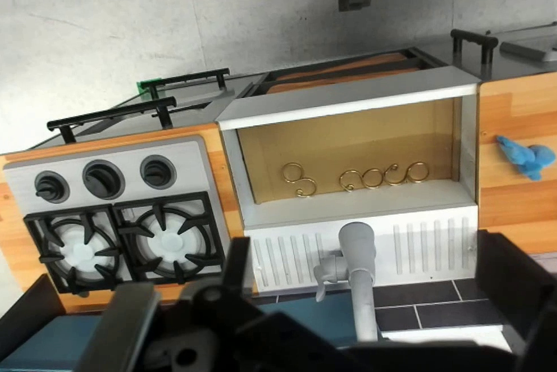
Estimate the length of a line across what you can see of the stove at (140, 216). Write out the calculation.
Real size ~ 29.1 cm
Edge pixels: (30, 233), (220, 204)
Apparent size = sqrt((220 - 30)**2 + (233 - 204)**2) = 192 px
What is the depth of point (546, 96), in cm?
52.3
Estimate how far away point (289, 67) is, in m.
1.044
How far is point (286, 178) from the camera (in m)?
0.692
